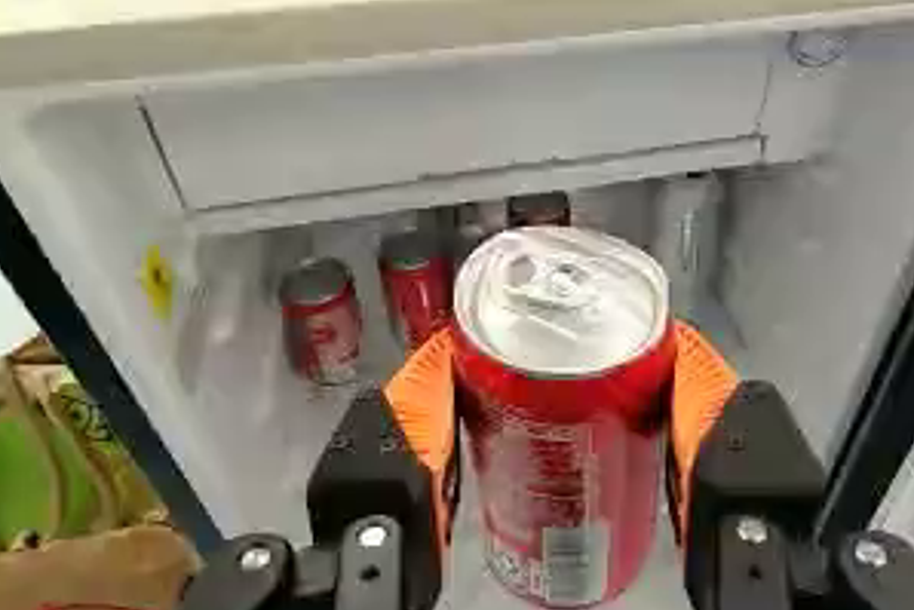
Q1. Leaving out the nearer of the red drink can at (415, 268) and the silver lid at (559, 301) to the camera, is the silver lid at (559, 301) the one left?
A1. No.

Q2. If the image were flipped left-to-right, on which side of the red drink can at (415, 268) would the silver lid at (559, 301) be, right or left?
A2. Left.

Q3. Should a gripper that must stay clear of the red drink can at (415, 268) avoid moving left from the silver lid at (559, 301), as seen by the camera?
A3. Yes.

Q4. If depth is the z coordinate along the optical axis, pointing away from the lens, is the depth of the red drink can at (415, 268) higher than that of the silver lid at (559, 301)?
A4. Yes.

